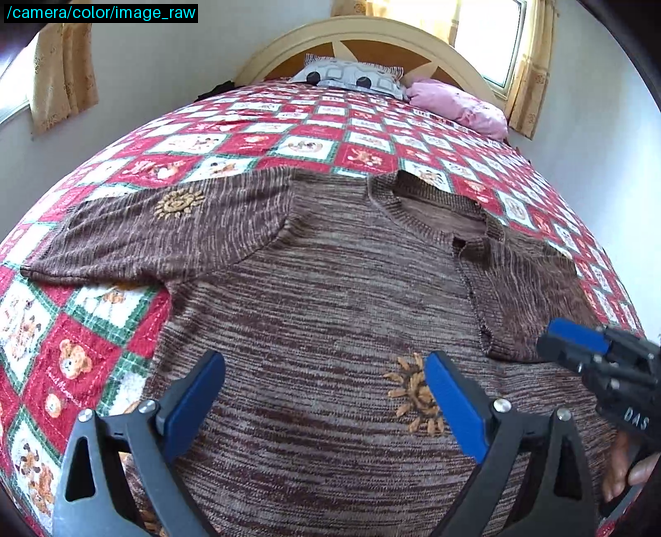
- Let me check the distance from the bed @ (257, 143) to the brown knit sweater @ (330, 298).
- About 0.304 metres
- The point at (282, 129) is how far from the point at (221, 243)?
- About 0.323 metres
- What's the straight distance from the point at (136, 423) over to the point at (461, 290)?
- About 0.227 metres
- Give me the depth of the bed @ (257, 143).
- About 0.343 metres
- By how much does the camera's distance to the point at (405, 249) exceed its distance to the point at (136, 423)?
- About 0.164 metres
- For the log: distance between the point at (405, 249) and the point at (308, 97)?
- About 0.850 metres
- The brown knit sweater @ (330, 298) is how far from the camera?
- About 0.171 metres
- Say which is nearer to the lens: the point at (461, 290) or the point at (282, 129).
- The point at (461, 290)
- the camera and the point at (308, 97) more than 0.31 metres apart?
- Yes
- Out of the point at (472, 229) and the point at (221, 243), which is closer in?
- The point at (221, 243)
